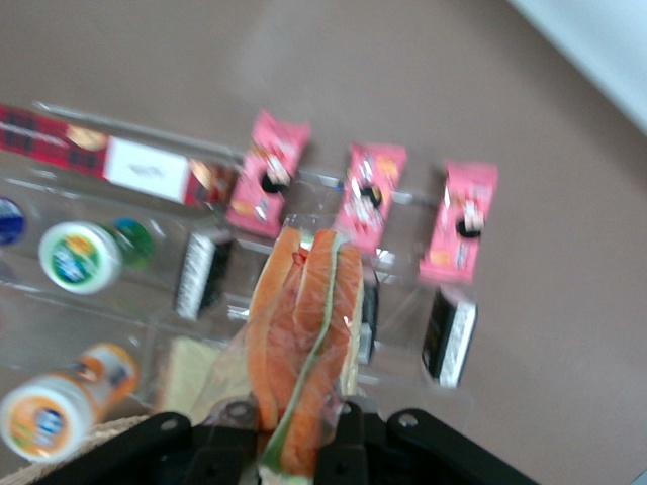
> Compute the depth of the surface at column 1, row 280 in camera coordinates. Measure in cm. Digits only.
36.8
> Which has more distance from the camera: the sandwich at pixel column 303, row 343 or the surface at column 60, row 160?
surface at column 60, row 160
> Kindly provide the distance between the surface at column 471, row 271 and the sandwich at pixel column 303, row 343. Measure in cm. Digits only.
32.0
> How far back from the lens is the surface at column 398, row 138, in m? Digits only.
0.459
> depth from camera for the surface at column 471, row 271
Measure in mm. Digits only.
411
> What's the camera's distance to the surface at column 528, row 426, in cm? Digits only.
49.8
